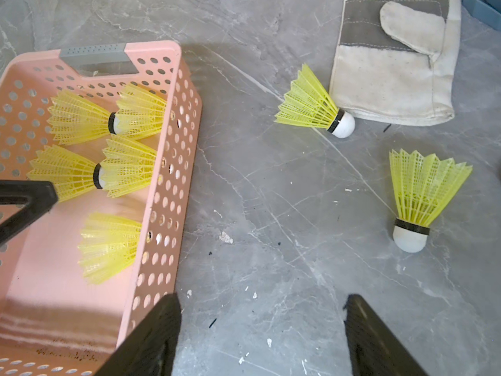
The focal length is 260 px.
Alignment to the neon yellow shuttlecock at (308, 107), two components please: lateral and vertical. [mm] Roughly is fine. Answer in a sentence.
Lining the jaws up with the neon yellow shuttlecock at (308, 107) requires a translation of 51 mm right and 13 mm up.
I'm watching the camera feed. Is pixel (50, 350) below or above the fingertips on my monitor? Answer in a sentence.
Pixel (50, 350) appears below the fingertips in the frame.
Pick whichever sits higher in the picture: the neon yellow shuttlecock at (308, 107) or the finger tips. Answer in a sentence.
The neon yellow shuttlecock at (308, 107) is higher in the picture.
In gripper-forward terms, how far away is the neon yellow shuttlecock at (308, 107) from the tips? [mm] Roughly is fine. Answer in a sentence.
The approach-axis offset between the TCP and the neon yellow shuttlecock at (308, 107) is 196 mm.
